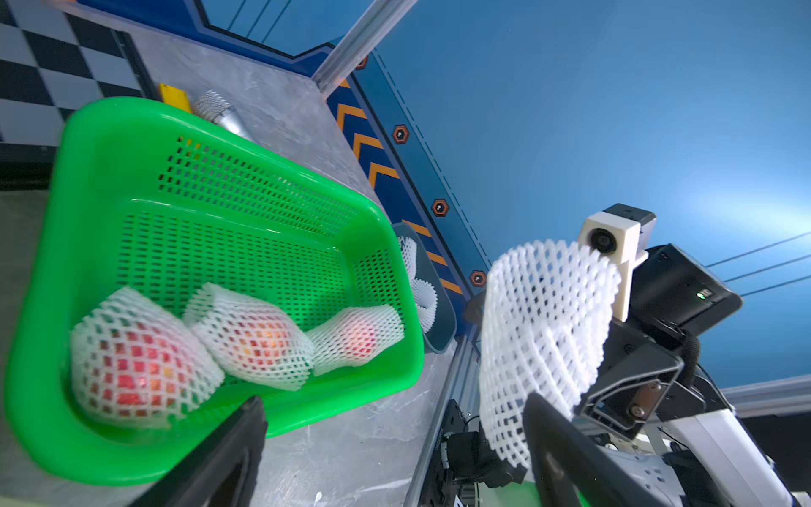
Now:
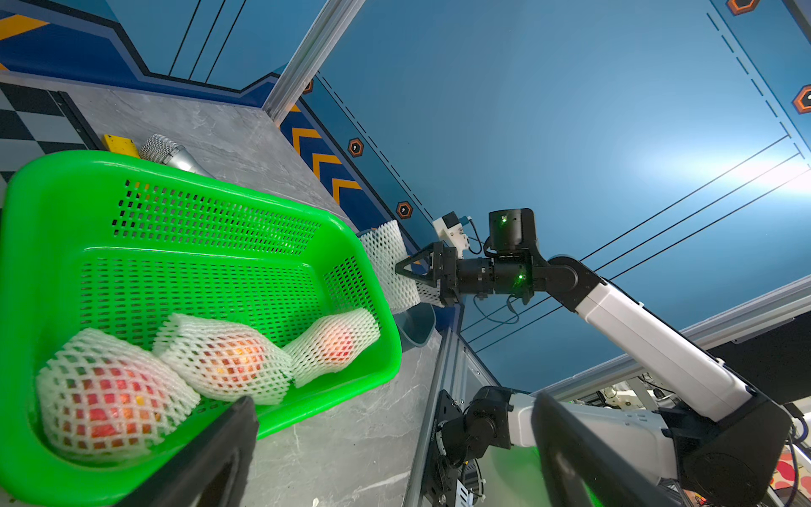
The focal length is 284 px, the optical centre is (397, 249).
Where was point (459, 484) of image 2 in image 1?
[456, 500]
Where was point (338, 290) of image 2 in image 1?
[365, 280]
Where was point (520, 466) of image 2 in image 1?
[518, 489]
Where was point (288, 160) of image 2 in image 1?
[331, 136]
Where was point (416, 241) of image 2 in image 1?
[447, 242]
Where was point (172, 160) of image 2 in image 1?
[223, 120]
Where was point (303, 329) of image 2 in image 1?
[327, 315]
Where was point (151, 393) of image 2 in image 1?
[179, 366]
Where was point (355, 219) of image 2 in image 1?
[389, 209]
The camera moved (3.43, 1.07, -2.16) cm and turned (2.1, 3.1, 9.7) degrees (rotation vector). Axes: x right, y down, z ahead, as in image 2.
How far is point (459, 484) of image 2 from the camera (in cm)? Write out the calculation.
Same point in image 1: (456, 500)
Lens distortion: small, but non-square pixels can throw off triangulation
Depth by eye ≈ 50.0 cm
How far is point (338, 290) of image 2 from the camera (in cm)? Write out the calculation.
Same point in image 1: (365, 280)
Lens distortion: small
Without the rotation = (365, 280) rotated by (-2.1, -3.1, -9.7) degrees = (356, 297)
Parallax in x = 356 − 338 = 18 px
Pixels from centre = 356 − 397 = -41 px
Depth = (focal length × move right − pixels from centre × move ahead) ÷ parallax = (284 × 3.43 − (-41) × (-2.16)) ÷ 18 = (974.12 − 88.56) ÷ 18 = 885.56 ÷ 18 = 49.2 cm
